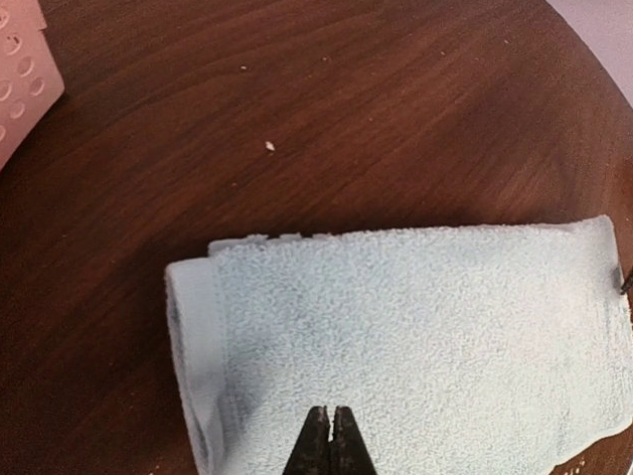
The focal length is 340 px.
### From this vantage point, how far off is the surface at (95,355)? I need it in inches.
4.6 in

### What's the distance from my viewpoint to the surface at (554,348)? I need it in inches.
5.9 in

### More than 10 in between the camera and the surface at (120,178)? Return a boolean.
false

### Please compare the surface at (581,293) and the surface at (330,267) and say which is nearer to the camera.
the surface at (330,267)

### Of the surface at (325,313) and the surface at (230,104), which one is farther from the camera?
the surface at (230,104)

